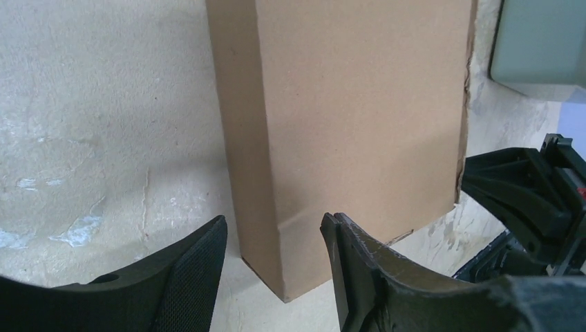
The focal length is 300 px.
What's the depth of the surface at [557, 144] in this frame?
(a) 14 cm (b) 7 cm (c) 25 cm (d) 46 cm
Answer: (c)
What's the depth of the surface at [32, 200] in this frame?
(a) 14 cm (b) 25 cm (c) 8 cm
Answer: (a)
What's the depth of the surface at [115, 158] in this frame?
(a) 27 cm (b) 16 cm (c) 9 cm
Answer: (b)
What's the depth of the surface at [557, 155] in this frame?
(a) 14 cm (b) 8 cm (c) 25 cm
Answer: (c)
